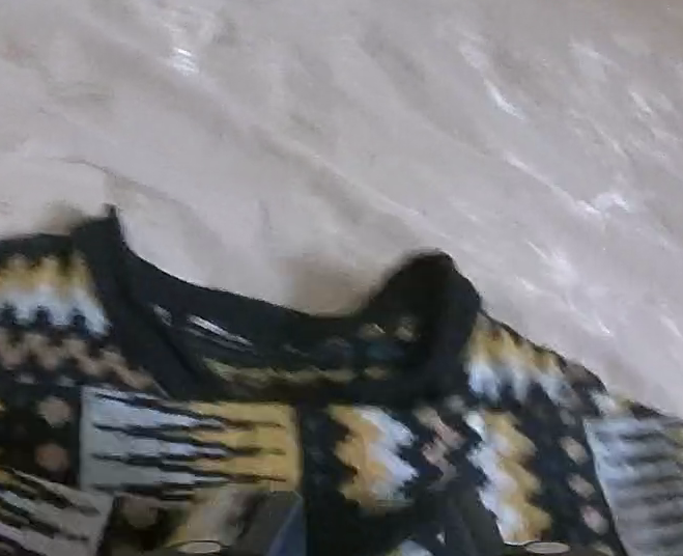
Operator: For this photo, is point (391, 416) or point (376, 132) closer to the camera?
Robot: Point (391, 416).
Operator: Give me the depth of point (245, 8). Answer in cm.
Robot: About 52.6 cm.
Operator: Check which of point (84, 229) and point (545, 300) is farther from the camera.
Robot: Point (545, 300).
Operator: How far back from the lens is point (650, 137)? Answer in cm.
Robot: About 58.6 cm.
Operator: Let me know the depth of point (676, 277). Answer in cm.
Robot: About 46.0 cm.
